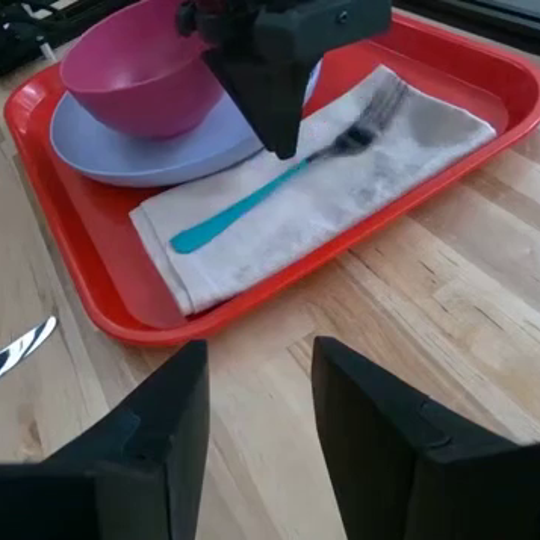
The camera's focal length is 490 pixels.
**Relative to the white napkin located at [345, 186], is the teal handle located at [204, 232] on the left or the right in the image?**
Left.

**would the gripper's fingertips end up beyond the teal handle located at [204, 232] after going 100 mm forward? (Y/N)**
N.

